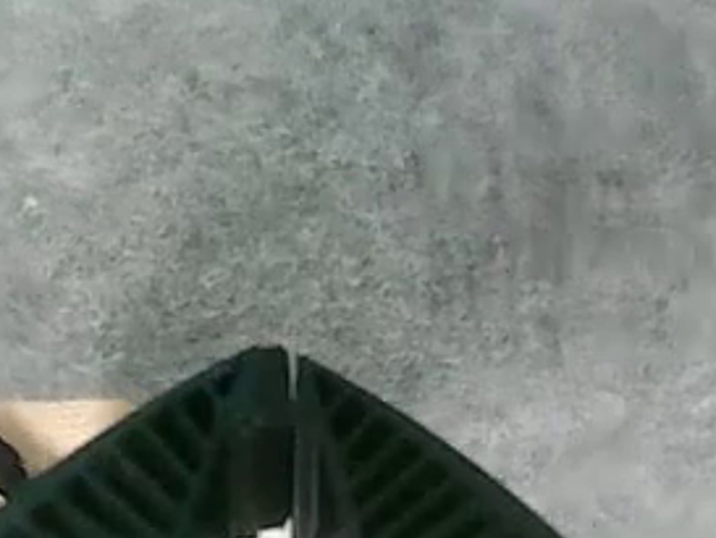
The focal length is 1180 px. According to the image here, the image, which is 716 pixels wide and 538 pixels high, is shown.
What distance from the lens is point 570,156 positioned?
198 mm

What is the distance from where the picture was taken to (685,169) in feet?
0.647

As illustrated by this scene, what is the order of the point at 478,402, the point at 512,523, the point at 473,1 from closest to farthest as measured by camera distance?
1. the point at 512,523
2. the point at 473,1
3. the point at 478,402

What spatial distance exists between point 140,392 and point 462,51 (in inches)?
3.53

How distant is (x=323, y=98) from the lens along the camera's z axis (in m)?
0.194

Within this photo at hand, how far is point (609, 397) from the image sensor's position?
225 mm

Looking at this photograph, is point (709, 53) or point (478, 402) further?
point (478, 402)

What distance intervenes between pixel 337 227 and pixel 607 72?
0.175ft

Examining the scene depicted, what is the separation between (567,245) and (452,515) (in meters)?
0.107

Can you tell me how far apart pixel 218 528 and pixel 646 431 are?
13.1 cm

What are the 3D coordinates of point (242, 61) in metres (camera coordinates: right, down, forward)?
(-0.019, -0.034, 0.191)

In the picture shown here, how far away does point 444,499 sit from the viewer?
0.357 ft

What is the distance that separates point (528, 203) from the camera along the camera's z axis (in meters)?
0.203

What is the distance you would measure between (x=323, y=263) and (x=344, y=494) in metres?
0.102

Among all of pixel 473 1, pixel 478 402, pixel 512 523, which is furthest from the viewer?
pixel 478 402

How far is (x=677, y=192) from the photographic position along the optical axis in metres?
0.200

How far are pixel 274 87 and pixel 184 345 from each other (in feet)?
0.178

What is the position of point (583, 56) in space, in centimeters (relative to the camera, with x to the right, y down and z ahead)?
(3.6, -3.4, 18.7)

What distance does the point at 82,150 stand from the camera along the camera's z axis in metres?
0.200

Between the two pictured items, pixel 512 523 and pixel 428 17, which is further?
pixel 428 17

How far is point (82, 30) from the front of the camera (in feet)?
0.620

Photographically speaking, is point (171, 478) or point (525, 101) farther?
point (525, 101)

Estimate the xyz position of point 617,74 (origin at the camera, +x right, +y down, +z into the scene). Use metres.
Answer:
(0.042, -0.031, 0.189)
